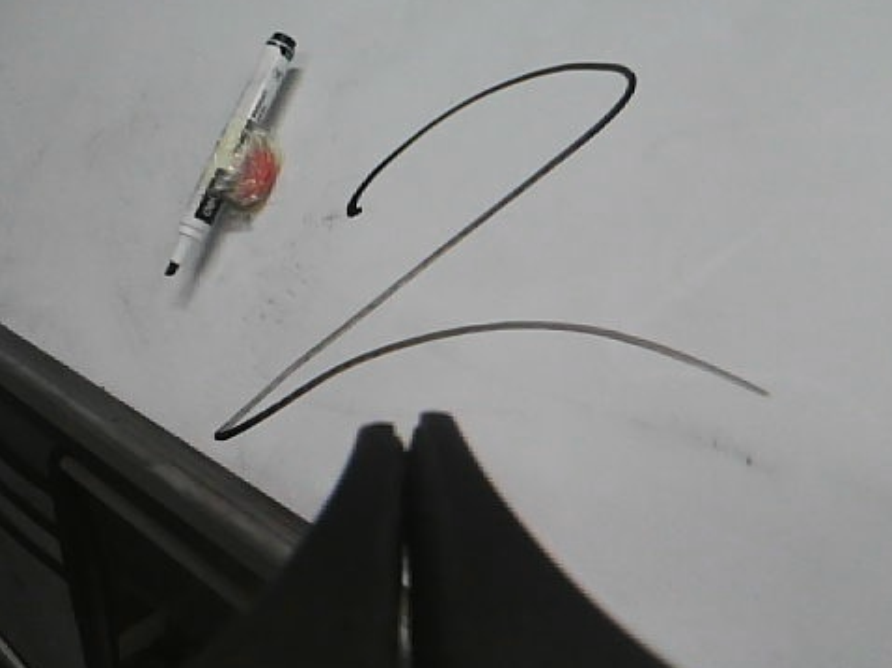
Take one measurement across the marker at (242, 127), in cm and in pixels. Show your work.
Real size: about 13.7 cm
Edge pixels: (173, 275), (285, 36)
Size in pixels = sqrt((285 - 173)^2 + (275 - 36)^2) = 264 px
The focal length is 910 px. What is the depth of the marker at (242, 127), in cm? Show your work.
Depth = focal length * real size / size in pixels = 910 * 13.7 / 264 = 47.2 cm
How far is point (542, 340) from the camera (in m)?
0.343
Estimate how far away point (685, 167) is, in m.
0.340
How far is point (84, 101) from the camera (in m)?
0.594
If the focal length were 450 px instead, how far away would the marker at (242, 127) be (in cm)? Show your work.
Depth = focal length * real size / size in pixels = 450 * 13.7 / 264 = 23.4 cm
